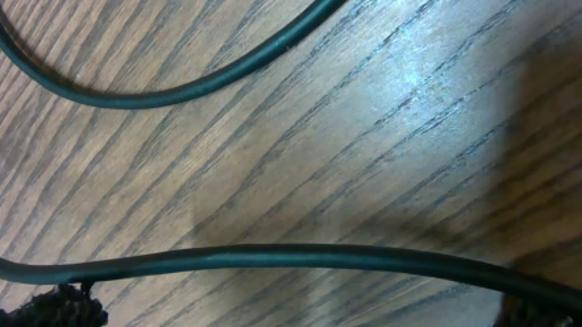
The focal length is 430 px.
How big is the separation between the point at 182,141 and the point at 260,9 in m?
0.04

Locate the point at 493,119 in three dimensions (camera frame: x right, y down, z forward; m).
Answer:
(0.041, -0.009, 0.086)

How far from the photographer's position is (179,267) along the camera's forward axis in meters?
0.12

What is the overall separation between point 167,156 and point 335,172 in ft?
0.17

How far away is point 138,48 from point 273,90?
4.3cm

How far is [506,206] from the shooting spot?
8.8 cm

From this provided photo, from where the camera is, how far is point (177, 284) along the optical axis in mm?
136

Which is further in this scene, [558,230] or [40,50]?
[40,50]

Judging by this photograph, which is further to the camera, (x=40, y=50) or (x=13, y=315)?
(x=40, y=50)

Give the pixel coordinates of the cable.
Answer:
(281,257)

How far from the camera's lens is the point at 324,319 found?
115mm

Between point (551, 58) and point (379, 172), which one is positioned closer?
point (551, 58)

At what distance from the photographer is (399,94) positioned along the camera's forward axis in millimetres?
92

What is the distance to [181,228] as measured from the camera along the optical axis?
12.9cm

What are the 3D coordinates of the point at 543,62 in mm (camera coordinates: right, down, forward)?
(48, -19, 79)

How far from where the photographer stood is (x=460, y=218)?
0.306 feet

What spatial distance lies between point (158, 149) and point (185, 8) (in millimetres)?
41

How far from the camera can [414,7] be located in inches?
3.42
